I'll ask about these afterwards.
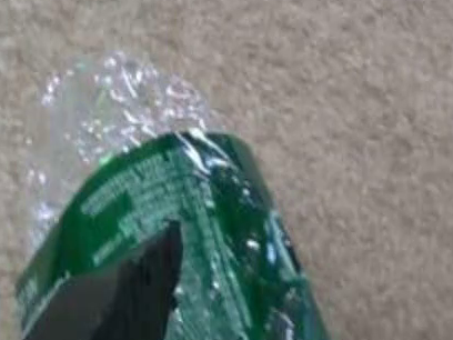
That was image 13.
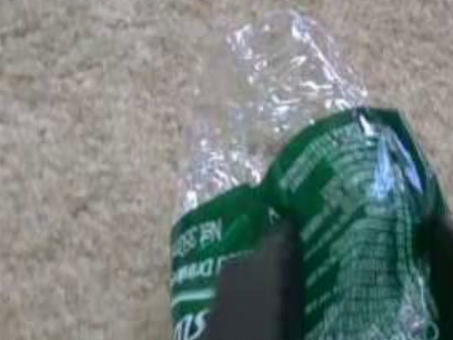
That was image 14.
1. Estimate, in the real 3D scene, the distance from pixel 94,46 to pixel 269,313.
About 0.139 m.
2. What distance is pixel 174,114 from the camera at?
0.194 m, roughly.
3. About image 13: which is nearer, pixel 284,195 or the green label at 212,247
Should be the green label at 212,247.
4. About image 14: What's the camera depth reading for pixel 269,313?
Maybe 0.092 m.
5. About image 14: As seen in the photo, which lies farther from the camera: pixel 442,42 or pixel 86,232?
pixel 442,42
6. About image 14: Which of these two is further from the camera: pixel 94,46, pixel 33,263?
Pixel 94,46 is further.
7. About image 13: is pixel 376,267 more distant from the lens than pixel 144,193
yes
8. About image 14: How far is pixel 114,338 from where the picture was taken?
Somewhere near 0.154 m.
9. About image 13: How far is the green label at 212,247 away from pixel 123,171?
About 0.028 m, straight-line.
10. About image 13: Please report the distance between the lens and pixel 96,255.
It's 0.143 m away.
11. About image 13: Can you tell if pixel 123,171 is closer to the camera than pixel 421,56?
yes
